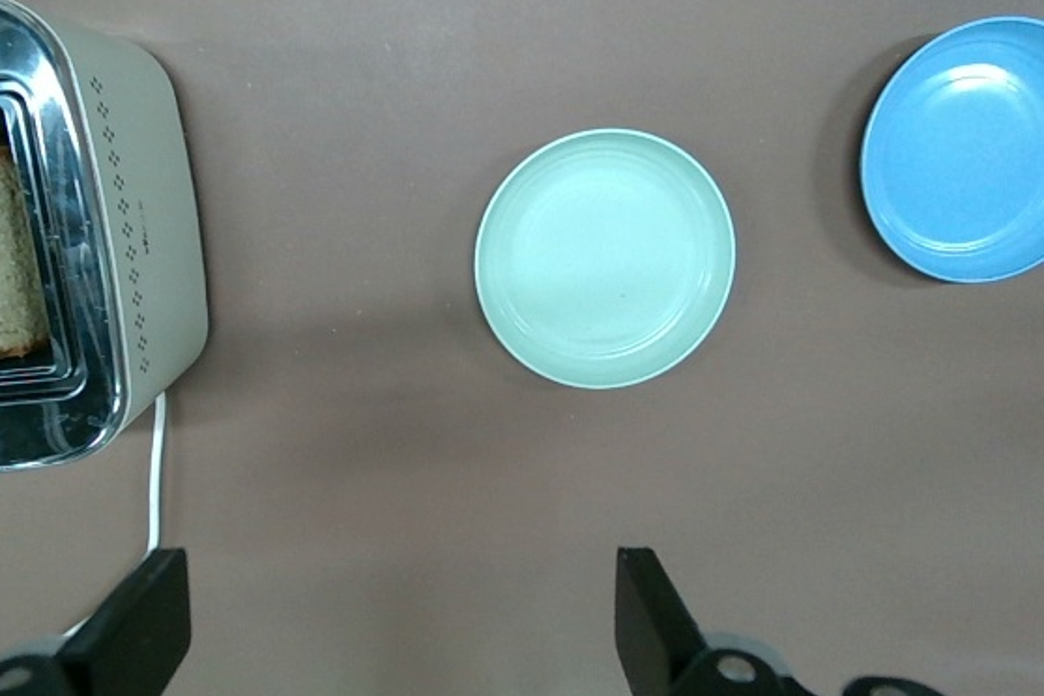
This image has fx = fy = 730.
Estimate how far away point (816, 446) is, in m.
0.607
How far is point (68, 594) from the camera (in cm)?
60.3
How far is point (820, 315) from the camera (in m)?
0.585
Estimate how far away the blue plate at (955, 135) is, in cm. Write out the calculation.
Actual size ≈ 18.7 cm
Opposite edges: (952, 30), (952, 279)
Size in the image = 279 - 30 = 249 px
Distance = focal length * actual size / size in the image = 730 * 18.7 / 249 = 54.8 cm
